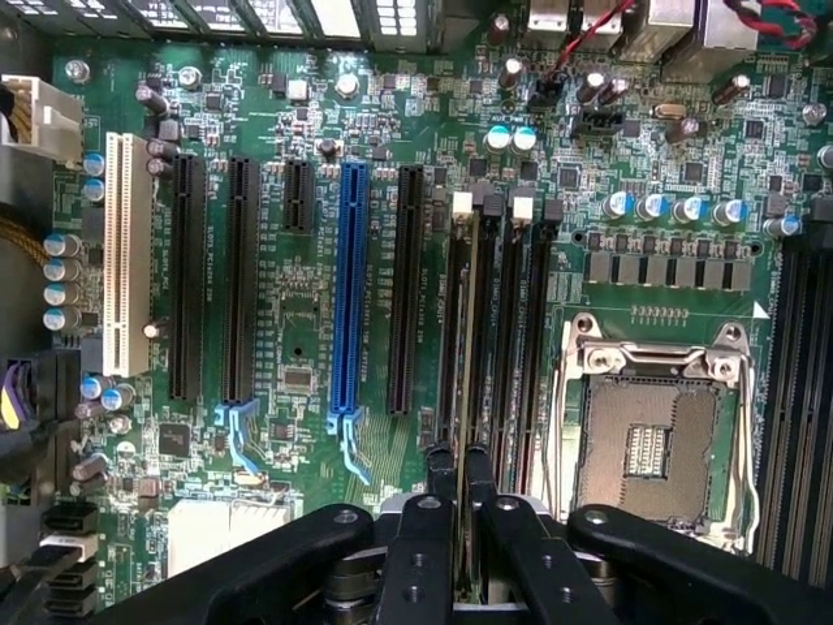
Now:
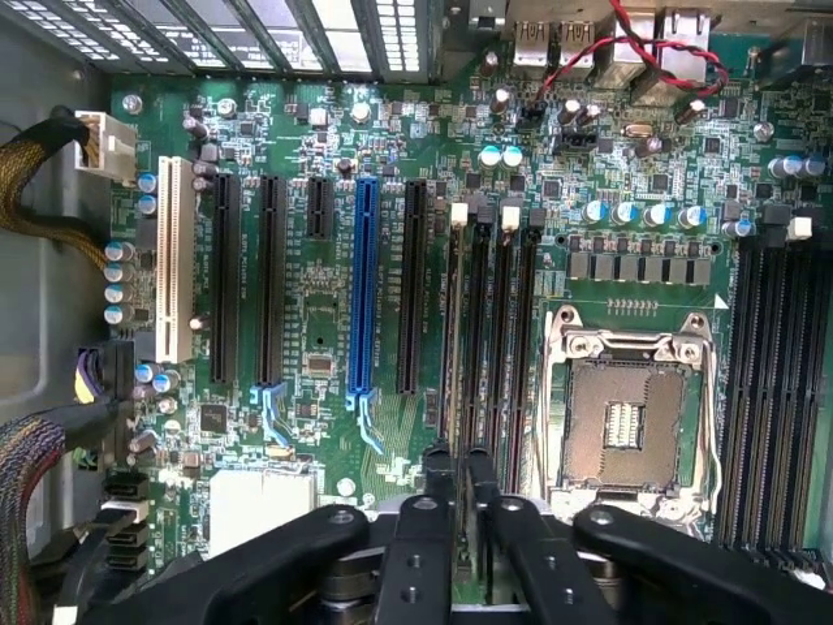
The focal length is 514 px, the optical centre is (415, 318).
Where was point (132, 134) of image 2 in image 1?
[76, 107]
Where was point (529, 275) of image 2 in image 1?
[542, 277]
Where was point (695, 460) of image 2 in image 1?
[728, 491]
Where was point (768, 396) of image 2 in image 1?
[814, 419]
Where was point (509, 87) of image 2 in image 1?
[521, 58]
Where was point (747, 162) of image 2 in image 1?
[794, 149]
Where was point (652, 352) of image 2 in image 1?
[682, 367]
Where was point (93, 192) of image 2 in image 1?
[31, 175]
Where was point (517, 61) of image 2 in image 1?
[532, 26]
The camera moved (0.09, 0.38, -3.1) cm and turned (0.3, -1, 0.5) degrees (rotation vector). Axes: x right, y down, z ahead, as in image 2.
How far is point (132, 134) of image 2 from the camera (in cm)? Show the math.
Same point in image 1: (76, 107)
Lens distortion: small
With the camera's turn undone = (76, 107) rotated by (-0.3, 1, -0.5) degrees = (88, 115)
Parallax in x = 88 - 132 = -44 px
Pixels from centre = 88 - 415 = -327 px
Depth = (focal length × move right - pixels from centre × move ahead) / parallax = (514 × 0.09 - (-327) × (-3.1)) / (-44) = (46.26 - 1013.7) / (-44) = -967.44 / (-44) = 22.0 cm
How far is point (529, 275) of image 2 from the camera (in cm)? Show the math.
Same point in image 1: (542, 277)
Lens distortion: small
With the camera's turn undone = (542, 277) rotated by (-0.3, 1, -0.5) degrees = (551, 278)
Parallax in x = 551 - 529 = 22 px
Pixels from centre = 551 - 415 = 136 px
Depth = (focal length × move right - pixels from centre × move ahead) / parallax = (514 × 0.09 - 136 × (-3.1)) / 22 = (46.26 - (-421.6)) / 22 = 467.86 / 22 = 21.3 cm
